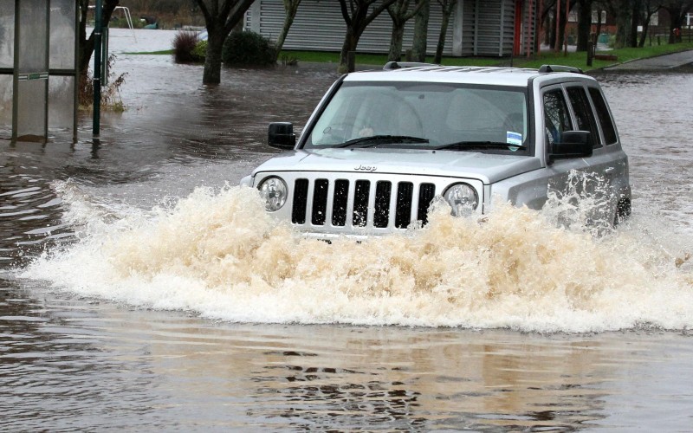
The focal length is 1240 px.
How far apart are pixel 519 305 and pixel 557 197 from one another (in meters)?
1.19

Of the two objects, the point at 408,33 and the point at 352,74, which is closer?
the point at 352,74

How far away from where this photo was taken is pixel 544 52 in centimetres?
7012

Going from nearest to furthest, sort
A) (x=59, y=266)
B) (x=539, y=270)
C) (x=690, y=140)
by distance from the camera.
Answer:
(x=539, y=270) → (x=59, y=266) → (x=690, y=140)

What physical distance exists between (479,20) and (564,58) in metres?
4.93

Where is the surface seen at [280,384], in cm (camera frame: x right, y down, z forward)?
(-33, 83, 612)

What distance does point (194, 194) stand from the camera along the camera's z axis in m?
9.27

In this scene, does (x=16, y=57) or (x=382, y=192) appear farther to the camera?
(x=16, y=57)

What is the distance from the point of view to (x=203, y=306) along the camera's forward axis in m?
8.09

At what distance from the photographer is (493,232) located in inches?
312

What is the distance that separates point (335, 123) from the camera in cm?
945

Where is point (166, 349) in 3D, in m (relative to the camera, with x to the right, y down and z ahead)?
(-1.00, 0.74, 6.90)

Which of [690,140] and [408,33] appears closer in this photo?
[690,140]

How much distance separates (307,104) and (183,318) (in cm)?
2265

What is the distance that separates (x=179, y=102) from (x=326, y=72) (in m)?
17.5

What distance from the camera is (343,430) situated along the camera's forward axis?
5.31 meters

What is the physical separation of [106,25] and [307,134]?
1720 cm

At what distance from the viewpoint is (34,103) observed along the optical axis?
61.8ft

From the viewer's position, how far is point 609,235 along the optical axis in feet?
30.9

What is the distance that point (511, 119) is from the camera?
9.05 meters

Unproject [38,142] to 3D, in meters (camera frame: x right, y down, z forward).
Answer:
(-4.68, -1.13, 18.92)

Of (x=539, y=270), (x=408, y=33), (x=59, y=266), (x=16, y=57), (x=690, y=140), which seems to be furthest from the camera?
(x=408, y=33)

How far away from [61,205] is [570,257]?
6.75 metres
